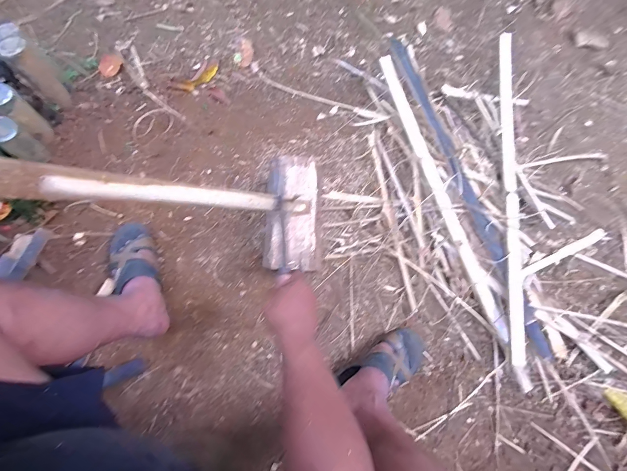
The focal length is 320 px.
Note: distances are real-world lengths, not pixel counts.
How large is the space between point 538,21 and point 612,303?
0.894m

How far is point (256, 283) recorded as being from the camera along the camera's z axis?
0.807 metres

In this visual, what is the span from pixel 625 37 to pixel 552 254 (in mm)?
811

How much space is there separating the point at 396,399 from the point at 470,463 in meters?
0.198

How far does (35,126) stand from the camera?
0.770 metres

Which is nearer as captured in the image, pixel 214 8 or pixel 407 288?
pixel 407 288

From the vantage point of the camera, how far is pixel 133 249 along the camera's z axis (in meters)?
0.754

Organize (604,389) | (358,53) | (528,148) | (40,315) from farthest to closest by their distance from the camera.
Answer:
(358,53) → (528,148) → (604,389) → (40,315)

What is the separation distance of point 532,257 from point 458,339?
0.286 meters

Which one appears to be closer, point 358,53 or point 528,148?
point 528,148

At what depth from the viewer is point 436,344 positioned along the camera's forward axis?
78.3cm

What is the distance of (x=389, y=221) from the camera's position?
32.70 inches

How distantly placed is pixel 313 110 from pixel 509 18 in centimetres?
73.2

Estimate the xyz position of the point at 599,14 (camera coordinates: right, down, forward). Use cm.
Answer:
(94.7, -73.1, 103.0)

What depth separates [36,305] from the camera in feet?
1.522

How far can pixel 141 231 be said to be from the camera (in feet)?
2.568

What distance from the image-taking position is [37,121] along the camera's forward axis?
765 mm

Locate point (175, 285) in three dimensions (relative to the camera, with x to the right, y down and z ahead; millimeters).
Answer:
(-336, 120, 795)

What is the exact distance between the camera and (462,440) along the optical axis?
727 millimetres

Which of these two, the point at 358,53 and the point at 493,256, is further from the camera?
the point at 358,53

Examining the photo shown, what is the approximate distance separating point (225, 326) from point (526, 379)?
0.729 metres

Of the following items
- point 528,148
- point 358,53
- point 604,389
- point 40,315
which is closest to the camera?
point 40,315

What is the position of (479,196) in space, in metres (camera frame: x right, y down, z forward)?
(0.431, -0.101, 0.824)
